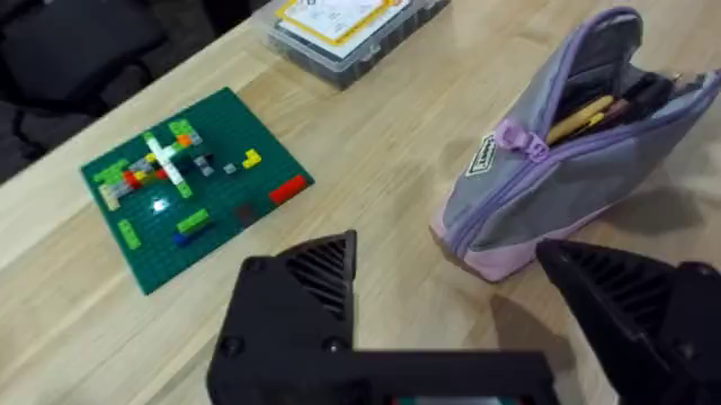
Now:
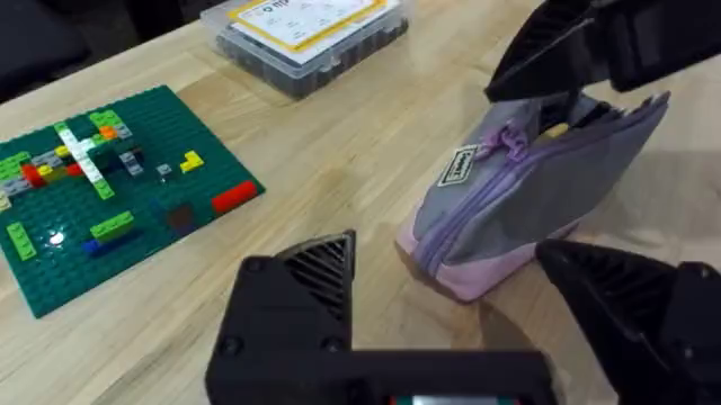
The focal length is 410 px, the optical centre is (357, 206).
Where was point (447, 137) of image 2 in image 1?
[486, 116]
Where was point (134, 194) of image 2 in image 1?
[208, 191]
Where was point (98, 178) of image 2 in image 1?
[179, 180]
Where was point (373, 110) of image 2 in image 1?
[413, 94]
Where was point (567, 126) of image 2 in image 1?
[612, 98]
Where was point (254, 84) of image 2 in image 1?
[302, 78]
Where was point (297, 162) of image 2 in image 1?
[342, 152]
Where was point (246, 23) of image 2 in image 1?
[291, 19]
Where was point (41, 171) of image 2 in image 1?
[137, 176]
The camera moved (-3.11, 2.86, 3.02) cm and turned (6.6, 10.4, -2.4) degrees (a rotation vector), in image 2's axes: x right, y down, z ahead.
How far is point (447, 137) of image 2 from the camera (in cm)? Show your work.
In image 1: (486, 116)
Lens distortion: small
Corrected for the turn = (486, 116) rotated by (-6.6, -10.4, 2.4) degrees = (409, 171)
Shift in x = 409 - 447 = -38 px
Pixels from centre = 409 - 357 = 52 px
Depth = (focal length * move right - pixels from centre * move ahead) / shift = (410 * (-3.11) - 52 * 3.02) / (-38) = (-1275.1 - 157.04) / (-38) = -1432.14 / (-38) = 37.7 cm
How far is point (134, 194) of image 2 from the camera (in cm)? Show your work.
In image 1: (208, 191)
Lens distortion: small
Corrected for the turn = (208, 191) rotated by (-6.6, -10.4, 2.4) degrees = (116, 231)
Shift in y = 231 - 194 = 37 px
Pixels from centre = 231 - 206 = 25 px
Depth = (focal length * move down - pixels from centre * move ahead) / shift = (410 * 2.86 - 25 * 3.02) / 37 = (1172.6 - 75.5) / 37 = 1097.1 / 37 = 29.7 cm
